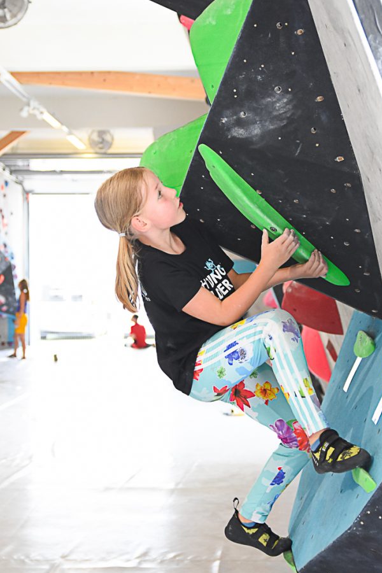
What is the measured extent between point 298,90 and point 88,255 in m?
13.3

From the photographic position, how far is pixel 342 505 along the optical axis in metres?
1.45

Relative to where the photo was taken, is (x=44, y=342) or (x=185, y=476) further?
(x=44, y=342)

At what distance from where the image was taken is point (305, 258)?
64.6 inches

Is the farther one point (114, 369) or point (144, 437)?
point (114, 369)

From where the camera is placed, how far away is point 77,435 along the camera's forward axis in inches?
187

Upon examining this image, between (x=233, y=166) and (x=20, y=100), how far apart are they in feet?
28.4

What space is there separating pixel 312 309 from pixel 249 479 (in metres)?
1.41

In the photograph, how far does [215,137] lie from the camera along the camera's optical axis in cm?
131

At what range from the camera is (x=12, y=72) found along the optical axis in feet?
25.6

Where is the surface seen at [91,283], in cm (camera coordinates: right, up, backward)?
(-207, 6, -1431)

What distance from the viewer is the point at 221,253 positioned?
1.95m

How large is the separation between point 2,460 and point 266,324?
2952mm

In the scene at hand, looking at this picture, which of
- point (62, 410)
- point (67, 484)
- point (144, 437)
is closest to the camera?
point (67, 484)

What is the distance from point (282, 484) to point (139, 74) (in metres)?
6.84

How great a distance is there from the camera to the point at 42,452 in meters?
4.28

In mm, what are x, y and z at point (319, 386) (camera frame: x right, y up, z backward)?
(1039, -808, -5502)

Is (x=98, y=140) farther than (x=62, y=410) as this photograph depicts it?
Yes

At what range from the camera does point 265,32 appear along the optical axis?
1155 millimetres

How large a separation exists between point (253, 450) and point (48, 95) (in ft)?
21.3

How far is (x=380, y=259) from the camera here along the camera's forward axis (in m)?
1.45

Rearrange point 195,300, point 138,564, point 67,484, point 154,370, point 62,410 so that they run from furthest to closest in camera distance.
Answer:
point 154,370, point 62,410, point 67,484, point 138,564, point 195,300

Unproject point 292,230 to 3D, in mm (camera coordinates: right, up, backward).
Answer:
(232, 129, -1553)
